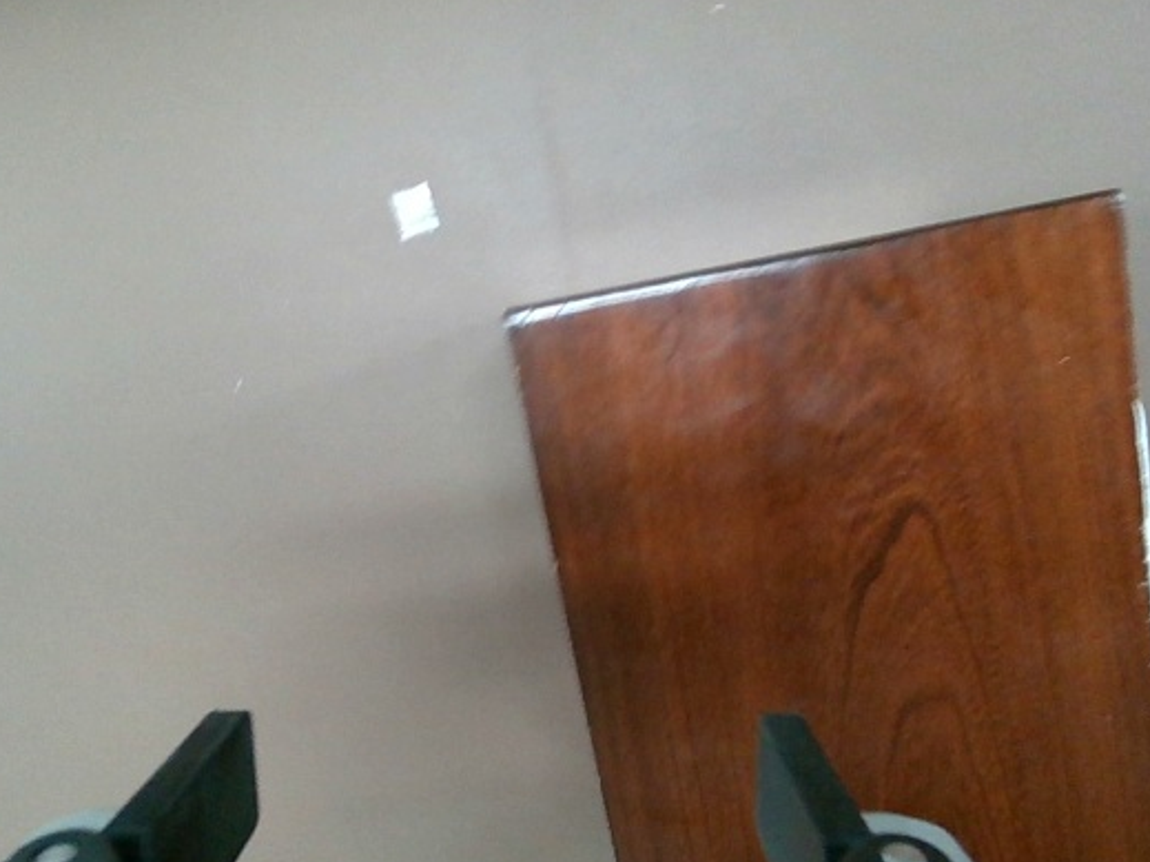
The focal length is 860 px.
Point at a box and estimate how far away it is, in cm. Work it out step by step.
Pixel: (851, 572)
Endpoints: (574, 655), (1149, 545)
Size in pixels = sqrt((1149 - 574)**2 + (655 - 545)**2) = 585 px
Physical size ~ 25.3 cm
Depth = focal length * physical size / size in pixels = 860 * 25.3 / 585 = 37.2 cm
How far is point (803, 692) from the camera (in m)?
0.384
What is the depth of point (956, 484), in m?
0.366
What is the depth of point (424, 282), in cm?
56.5
